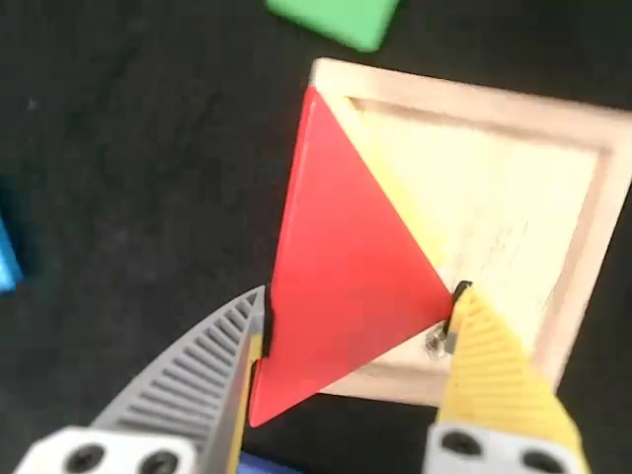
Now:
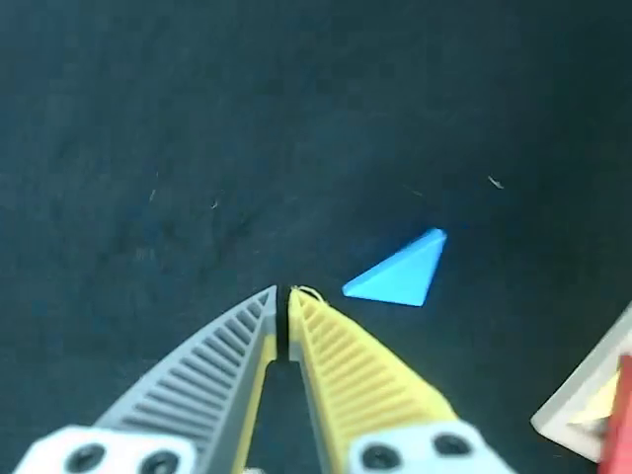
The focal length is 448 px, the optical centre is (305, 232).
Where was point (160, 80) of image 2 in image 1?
out of view
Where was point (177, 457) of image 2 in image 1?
on the gripper
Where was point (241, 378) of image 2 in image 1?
on the gripper
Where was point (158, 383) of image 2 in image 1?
on the gripper
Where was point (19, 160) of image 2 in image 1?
out of view
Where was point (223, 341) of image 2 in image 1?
on the gripper
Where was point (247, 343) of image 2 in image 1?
on the gripper
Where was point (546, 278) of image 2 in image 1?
[168, 212]
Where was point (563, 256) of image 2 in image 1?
[171, 178]
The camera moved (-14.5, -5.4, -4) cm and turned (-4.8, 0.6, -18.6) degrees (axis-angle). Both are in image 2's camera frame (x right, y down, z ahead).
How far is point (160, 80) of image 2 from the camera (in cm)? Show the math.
Match in image 1: out of view, so can't triangulate
Estimated depth ≈ 16.3 cm
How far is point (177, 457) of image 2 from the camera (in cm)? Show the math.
Match in image 1: it moves with the camera, so can't triangulate
Estimated depth ≈ 7.1 cm
